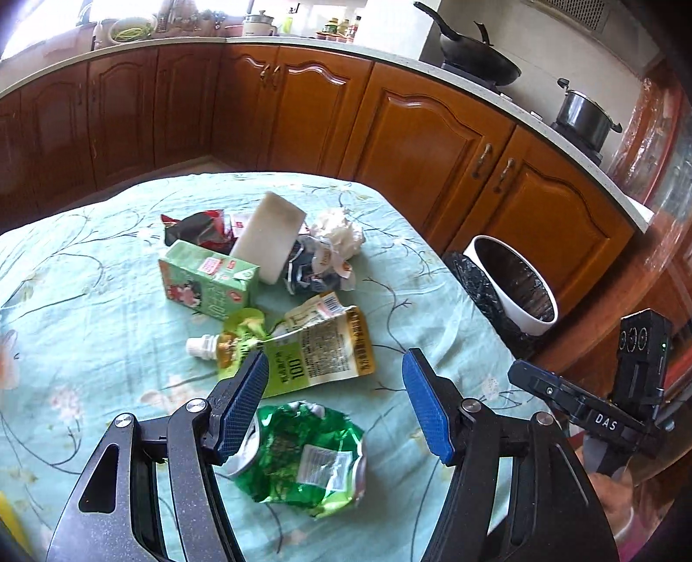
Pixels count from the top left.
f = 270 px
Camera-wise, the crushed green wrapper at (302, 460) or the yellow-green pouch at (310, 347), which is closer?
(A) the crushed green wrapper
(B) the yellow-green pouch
(A) the crushed green wrapper
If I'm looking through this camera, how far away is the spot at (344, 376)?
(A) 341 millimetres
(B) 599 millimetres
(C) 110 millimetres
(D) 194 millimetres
(D) 194 millimetres
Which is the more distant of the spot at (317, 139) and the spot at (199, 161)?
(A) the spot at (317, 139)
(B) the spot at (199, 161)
(B) the spot at (199, 161)
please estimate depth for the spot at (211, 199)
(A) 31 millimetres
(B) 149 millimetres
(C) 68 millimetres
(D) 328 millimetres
(D) 328 millimetres
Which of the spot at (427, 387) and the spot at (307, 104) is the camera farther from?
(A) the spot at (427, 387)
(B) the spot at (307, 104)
(B) the spot at (307, 104)
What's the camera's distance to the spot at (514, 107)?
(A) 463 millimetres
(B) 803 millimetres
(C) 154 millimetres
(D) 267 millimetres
(A) 463 millimetres
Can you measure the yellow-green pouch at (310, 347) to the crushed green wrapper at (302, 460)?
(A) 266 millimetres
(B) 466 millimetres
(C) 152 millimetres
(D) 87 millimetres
(D) 87 millimetres
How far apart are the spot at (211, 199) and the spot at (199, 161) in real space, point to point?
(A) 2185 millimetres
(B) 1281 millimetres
(B) 1281 millimetres
